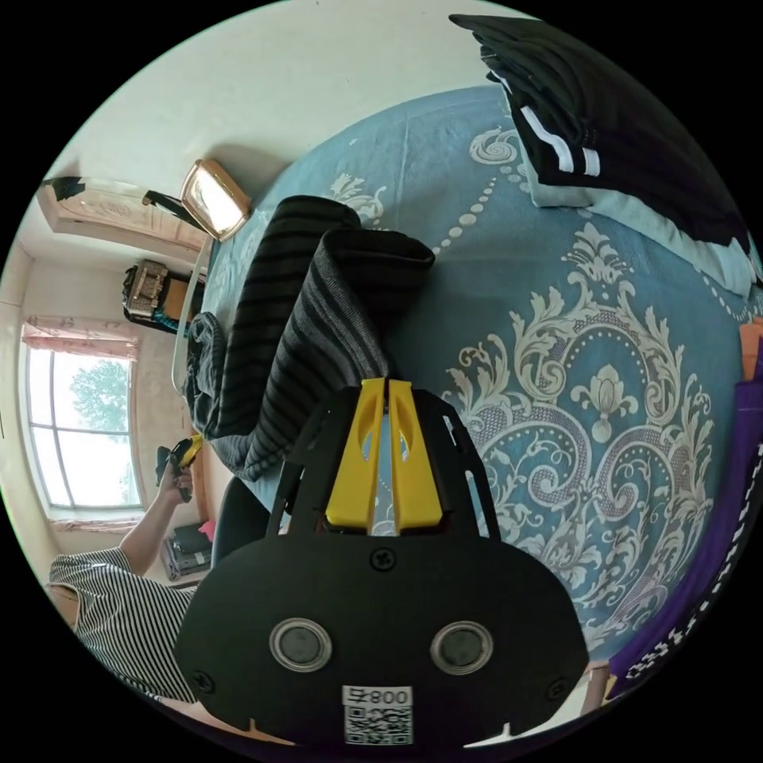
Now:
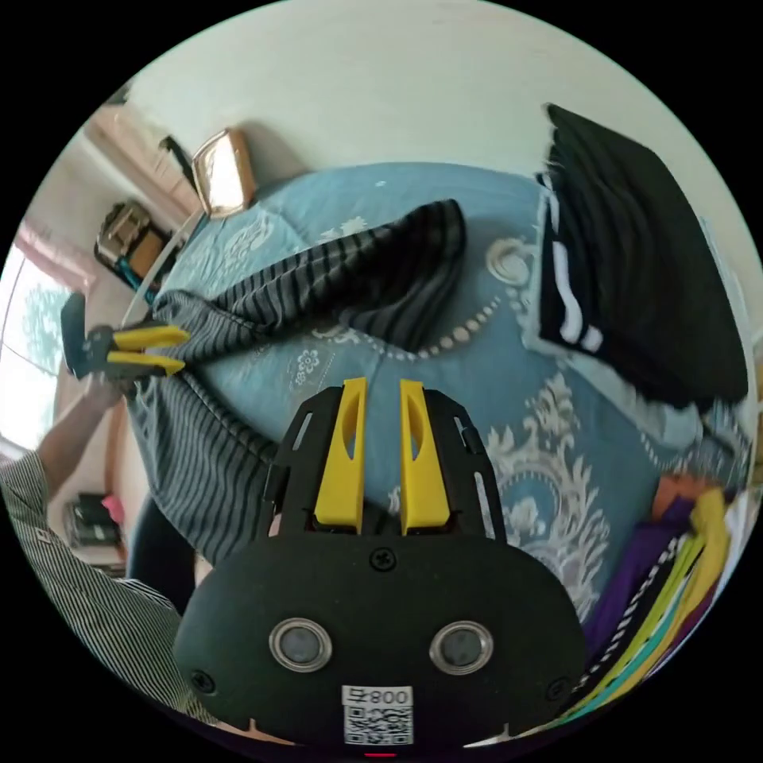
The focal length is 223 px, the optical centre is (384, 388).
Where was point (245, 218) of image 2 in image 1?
[249, 226]
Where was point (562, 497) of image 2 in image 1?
[645, 358]
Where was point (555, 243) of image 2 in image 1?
[522, 109]
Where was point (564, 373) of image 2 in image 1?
[592, 221]
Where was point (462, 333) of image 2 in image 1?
[468, 218]
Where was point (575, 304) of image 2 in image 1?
[557, 138]
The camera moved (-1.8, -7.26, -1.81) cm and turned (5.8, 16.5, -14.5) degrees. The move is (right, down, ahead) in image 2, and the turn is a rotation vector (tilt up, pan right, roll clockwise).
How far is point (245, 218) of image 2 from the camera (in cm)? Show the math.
In image 1: (249, 226)
Lens distortion: too large to triangulate
Depth by eye: about 48.7 cm
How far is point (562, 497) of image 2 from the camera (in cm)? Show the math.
In image 1: (645, 358)
Lens distortion: too large to triangulate
Depth by eye: about 16.5 cm
